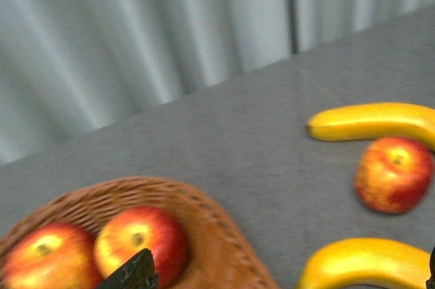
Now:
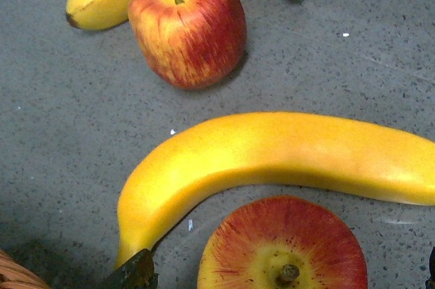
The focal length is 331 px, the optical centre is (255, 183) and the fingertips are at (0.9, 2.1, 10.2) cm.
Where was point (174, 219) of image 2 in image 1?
[336, 286]
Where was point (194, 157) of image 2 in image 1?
[373, 257]
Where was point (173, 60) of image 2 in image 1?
[378, 193]
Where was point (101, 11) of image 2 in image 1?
[328, 132]
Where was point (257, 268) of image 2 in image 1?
out of view
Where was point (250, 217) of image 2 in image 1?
out of view
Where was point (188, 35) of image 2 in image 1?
[396, 184]
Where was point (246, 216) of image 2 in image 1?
out of view
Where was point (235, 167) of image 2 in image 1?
[395, 276]
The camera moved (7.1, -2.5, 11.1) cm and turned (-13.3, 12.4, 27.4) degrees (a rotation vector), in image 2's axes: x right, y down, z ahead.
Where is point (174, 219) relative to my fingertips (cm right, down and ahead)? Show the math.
In image 1: (336, 286)
Lens distortion: small
Without the rotation = (336, 286) rotated by (13.3, -12.4, -27.4) degrees = (282, 178)
Shift in x = 282 - 174 = 108 px
Pixels from centre = 282 - 255 = 27 px
Depth = (focal length * move right - pixels from centre * move ahead) / shift = (331 * 7.1 - 27 * 11.1) / 108 = (2350.1 - 299.7) / 108 = 2050.4 / 108 = 19.0 cm
Right of the camera = (x - centre x) * depth / focal length = (174 - 255) * 19.0 / 331 = -4.6 cm
Down from the camera = (y - centre y) * depth / focal length = (219 - 183) * 19.0 / 331 = 2.1 cm
Offset = (right, down, depth) - fingertips = (-4.6, 2.1, 19.0) - (0.9, 2.1, 10.2) = (-5.5, 0.0, 8.8) cm
Between the fingers? no
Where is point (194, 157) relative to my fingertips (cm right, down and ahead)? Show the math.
In image 1: (373, 257)
Lens distortion: small
Without the rotation = (373, 257) rotated by (13.3, -12.4, -27.4) degrees = (300, 138)
Shift in x = 300 - 194 = 106 px
Pixels from centre = 300 - 255 = 45 px
Depth = (focal length * move right - pixels from centre * move ahead) / shift = (331 * 7.1 - 45 * 11.1) / 106 = (2350.1 - 499.5) / 106 = 1850.6 / 106 = 17.5 cm
Right of the camera = (x - centre x) * depth / focal length = (194 - 255) * 17.5 / 331 = -3.2 cm
Down from the camera = (y - centre y) * depth / focal length = (157 - 183) * 17.5 / 331 = -1.4 cm
Offset = (right, down, depth) - fingertips = (-3.2, -1.4, 17.5) - (0.9, 2.1, 10.2) = (-4.1, -3.5, 7.3) cm
Between the fingers? no
